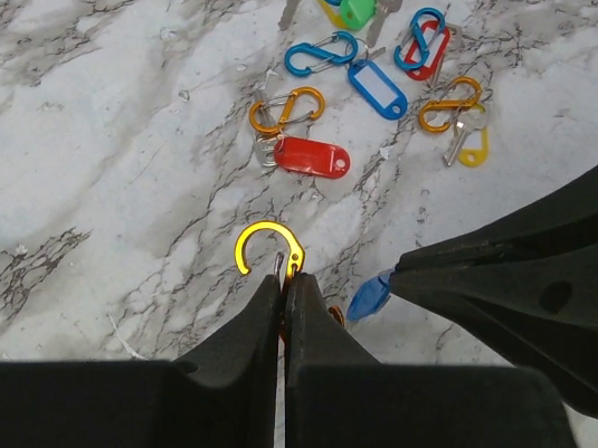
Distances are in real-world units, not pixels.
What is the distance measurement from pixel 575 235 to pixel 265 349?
0.08 meters

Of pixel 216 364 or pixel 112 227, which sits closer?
pixel 216 364

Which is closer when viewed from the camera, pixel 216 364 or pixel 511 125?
pixel 216 364

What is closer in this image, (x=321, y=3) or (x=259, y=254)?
(x=259, y=254)

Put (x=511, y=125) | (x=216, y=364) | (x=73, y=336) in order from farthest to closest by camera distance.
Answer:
(x=511, y=125), (x=73, y=336), (x=216, y=364)

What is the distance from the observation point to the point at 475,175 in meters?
0.29

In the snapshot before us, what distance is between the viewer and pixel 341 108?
0.29 m

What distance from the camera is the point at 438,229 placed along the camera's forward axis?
27.8 cm

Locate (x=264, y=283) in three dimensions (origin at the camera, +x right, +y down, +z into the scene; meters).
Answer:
(-0.010, 0.018, 0.132)

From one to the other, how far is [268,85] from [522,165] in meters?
0.18

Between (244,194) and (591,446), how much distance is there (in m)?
0.26

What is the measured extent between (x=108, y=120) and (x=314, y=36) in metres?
0.14

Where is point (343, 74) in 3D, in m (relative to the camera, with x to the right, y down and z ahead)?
(0.030, -0.100, 0.294)

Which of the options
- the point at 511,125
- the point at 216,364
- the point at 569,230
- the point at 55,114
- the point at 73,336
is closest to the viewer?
the point at 216,364

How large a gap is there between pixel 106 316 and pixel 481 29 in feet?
1.03

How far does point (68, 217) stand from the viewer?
25.6 centimetres

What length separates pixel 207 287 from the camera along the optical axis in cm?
25.6

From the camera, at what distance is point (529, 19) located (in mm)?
321

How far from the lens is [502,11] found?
0.32m

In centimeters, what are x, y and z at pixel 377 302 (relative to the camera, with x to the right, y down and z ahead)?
(3.3, 3.3, 18.3)

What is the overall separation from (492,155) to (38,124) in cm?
28.9

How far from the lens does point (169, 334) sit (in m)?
0.25

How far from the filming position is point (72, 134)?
267 millimetres
